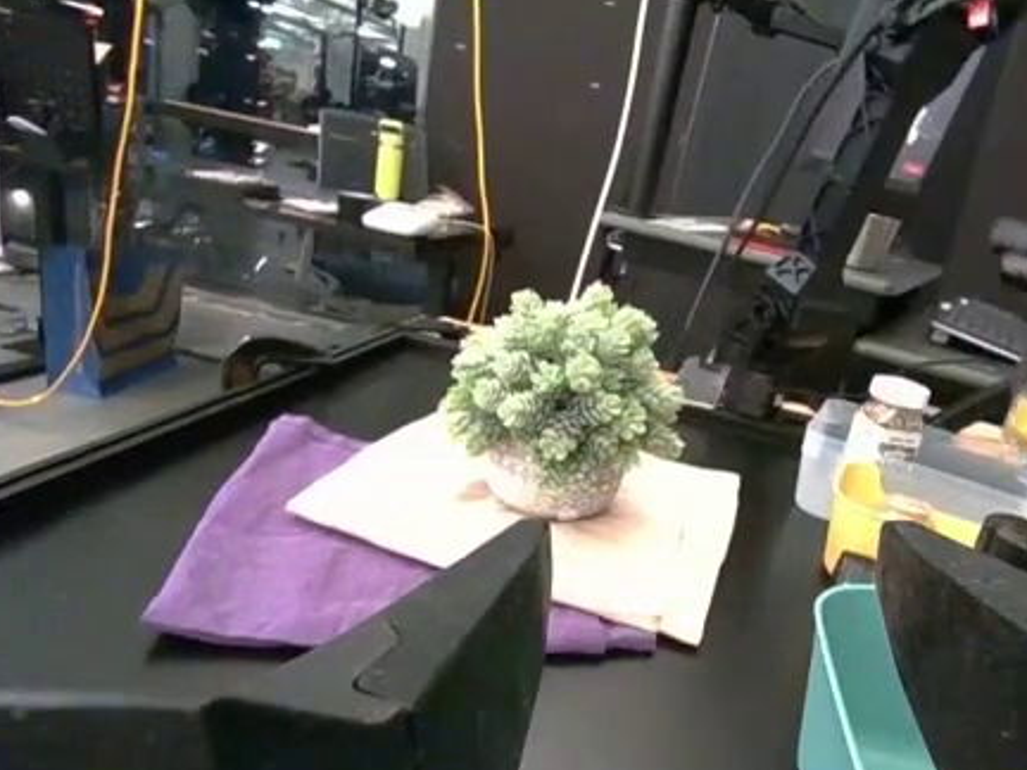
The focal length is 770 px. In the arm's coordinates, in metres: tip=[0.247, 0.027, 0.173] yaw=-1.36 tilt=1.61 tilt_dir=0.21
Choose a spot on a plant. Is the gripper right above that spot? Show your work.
Plant: at (562, 400)
Going straight down, the gripper lands: below the image
Gap right in the image ≈ -0.032 m
Gap up in the image ≈ 0.325 m
Image right, in the arm's axes = (cos(yaw), sin(yaw)) = (cos(-1.36), sin(-1.36)) = (0.209, -0.978)
Image up, in the arm's axes = (-sin(yaw), cos(yaw)) = (0.978, 0.209)
Move = gap right · image right + gap up · image up = -0.032 · (0.209, -0.978) + 0.325 · (0.978, 0.209) = (0.311, 0.099) m
Target = tip + move = (0.247, 0.027) + (0.311, 0.099) = (0.558, 0.126) m
Distance to move = √(0.311² + 0.099²) = 0.326 m
Lined up (within 0.02 m)? 0.326 ≥ 0.02, so no
